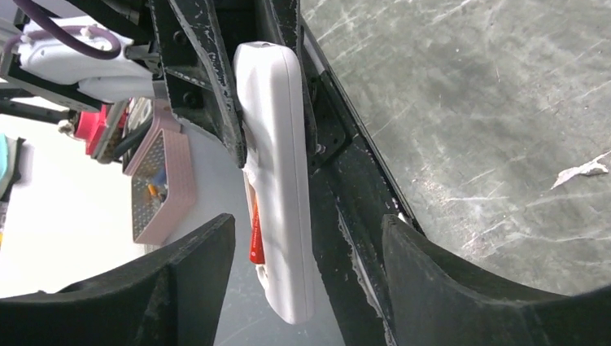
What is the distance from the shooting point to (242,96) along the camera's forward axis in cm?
13.5

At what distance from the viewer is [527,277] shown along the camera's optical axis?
0.242 metres

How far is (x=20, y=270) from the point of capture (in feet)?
6.501

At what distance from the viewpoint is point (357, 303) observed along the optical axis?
33.7cm

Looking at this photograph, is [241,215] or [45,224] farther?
[45,224]

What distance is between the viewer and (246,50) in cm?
13.8

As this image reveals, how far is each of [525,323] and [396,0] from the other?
0.411 meters

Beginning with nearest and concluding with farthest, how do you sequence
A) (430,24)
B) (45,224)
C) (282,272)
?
(282,272), (430,24), (45,224)

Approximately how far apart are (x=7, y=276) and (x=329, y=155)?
7.799 ft

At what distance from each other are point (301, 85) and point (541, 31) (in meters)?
0.245

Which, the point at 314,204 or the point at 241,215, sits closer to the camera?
the point at 314,204

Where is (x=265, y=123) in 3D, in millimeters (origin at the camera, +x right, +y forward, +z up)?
(-15, 132, 18)

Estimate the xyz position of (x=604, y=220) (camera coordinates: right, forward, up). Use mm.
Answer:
(192, 216, -30)

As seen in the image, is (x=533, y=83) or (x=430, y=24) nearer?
(x=533, y=83)

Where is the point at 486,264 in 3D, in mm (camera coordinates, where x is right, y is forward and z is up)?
(139, 263, -70)

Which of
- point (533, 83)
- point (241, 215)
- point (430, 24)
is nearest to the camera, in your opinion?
point (533, 83)

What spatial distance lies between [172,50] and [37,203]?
2.602 metres

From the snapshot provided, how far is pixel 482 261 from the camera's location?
266 mm

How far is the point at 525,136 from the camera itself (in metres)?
0.262

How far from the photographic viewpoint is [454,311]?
0.065 metres

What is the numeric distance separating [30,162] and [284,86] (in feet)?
9.674

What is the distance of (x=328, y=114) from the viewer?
1.383ft

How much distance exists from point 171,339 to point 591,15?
326 mm
